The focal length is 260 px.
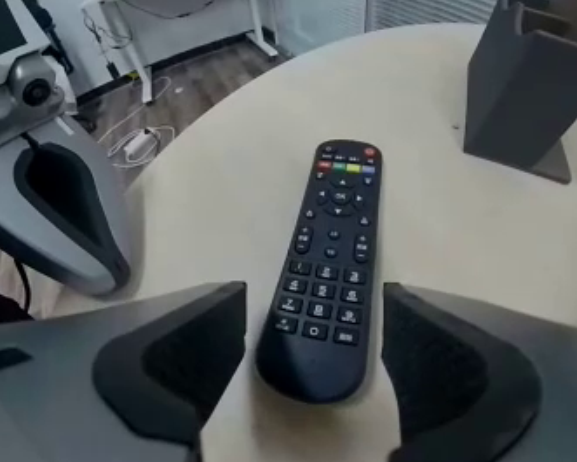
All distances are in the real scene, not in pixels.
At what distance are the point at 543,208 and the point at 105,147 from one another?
1835 millimetres

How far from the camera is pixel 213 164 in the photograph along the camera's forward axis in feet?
0.64

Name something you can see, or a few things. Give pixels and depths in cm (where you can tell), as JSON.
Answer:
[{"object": "dark open-topped container", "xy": [555, 82]}, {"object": "black remote control", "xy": [330, 250], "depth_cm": 12.9}]

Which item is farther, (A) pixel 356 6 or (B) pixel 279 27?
(B) pixel 279 27

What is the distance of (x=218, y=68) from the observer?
1.67 meters

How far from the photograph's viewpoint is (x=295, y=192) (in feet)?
0.57

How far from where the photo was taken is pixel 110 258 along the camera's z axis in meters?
0.14

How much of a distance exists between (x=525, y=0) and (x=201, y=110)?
159.1cm

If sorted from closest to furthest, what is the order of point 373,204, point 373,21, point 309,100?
point 373,204 → point 309,100 → point 373,21

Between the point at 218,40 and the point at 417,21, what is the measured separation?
5.437ft

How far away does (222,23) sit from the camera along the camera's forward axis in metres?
1.57

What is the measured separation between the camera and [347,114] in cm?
20.5

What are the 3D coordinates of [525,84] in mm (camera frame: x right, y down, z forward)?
(140, -77, 104)

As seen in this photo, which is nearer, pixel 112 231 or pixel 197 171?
pixel 112 231

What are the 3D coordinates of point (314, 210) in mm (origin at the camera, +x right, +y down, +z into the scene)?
(14, -11, 145)

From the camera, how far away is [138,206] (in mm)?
185

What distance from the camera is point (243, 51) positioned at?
5.802 ft
